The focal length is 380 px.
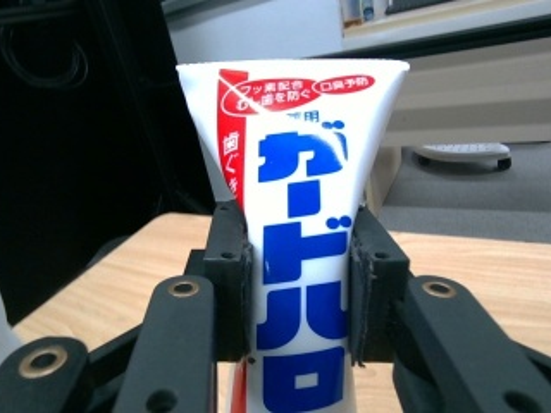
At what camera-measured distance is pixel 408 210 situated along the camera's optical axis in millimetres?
1491

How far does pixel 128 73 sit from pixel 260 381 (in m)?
1.40

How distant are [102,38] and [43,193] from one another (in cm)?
55.7

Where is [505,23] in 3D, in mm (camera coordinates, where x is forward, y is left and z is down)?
(795, -475, -380)

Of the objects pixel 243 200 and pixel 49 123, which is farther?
pixel 49 123

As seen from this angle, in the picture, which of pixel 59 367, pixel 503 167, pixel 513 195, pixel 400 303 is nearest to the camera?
pixel 59 367

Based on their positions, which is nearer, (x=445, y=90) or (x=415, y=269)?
(x=415, y=269)

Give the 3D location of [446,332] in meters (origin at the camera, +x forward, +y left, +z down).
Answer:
(0.059, -0.026, 0.020)

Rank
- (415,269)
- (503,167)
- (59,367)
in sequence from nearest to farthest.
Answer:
(59,367) → (415,269) → (503,167)

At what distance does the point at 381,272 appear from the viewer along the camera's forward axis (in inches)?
2.85

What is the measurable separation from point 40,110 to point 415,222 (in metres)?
1.34

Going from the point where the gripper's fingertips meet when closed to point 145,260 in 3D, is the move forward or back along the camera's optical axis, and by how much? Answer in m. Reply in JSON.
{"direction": "forward", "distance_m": 0.370}

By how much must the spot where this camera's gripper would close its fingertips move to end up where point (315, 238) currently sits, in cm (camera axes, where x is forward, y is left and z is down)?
(-2.9, -0.6, 0.1)

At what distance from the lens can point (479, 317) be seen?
0.06 m

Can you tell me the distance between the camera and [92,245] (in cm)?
132.9

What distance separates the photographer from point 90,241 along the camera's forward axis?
4.342 ft

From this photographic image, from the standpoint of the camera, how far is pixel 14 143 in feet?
3.54

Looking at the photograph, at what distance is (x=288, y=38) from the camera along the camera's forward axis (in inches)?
48.53

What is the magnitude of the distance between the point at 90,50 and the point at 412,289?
1.50 m

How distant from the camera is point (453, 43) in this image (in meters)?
0.85

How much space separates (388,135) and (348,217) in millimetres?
1330

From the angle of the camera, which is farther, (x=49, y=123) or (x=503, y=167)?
(x=503, y=167)

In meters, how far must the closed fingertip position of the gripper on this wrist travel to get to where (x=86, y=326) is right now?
0.36

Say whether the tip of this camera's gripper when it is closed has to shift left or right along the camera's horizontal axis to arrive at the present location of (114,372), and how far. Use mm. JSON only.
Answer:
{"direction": "left", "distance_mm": 31}

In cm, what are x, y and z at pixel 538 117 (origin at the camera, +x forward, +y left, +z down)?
(111.5, -75.7, -25.6)

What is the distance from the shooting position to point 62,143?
3.985 ft

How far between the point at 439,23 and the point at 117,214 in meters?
1.23
